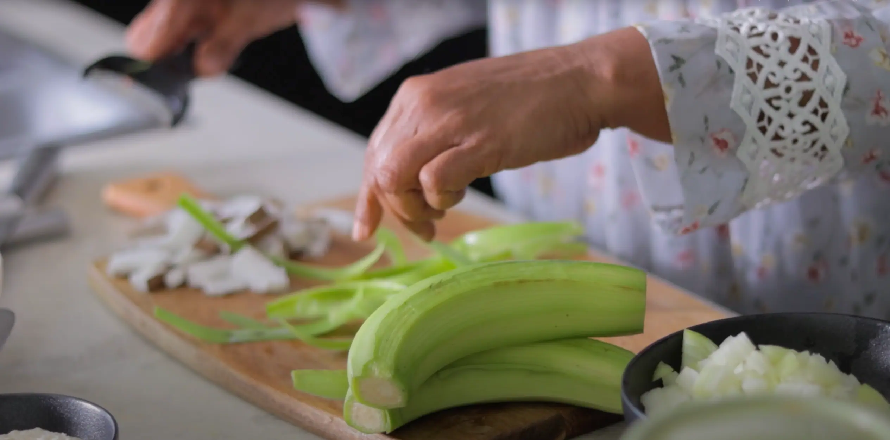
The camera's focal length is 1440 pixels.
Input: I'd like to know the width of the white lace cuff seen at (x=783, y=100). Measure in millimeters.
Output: 59mm
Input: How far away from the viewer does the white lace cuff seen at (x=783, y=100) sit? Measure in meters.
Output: 0.763m
